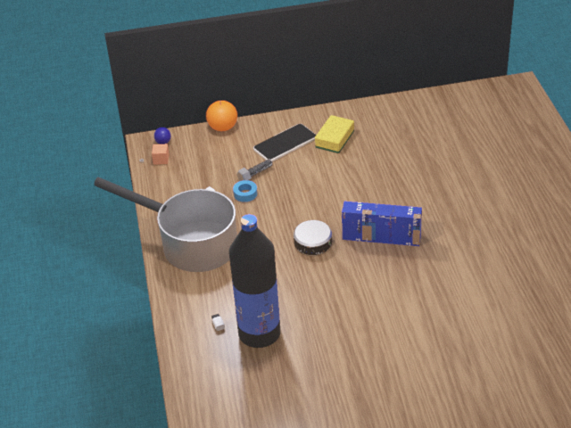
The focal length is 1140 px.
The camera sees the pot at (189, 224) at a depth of 2.6 metres.
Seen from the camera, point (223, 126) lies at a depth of 2.8 metres.
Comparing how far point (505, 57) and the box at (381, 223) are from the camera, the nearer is the box at (381, 223).
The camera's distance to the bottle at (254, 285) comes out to 2.2 metres.
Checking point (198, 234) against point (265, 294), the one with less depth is point (265, 294).
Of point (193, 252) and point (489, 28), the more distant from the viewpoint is point (489, 28).
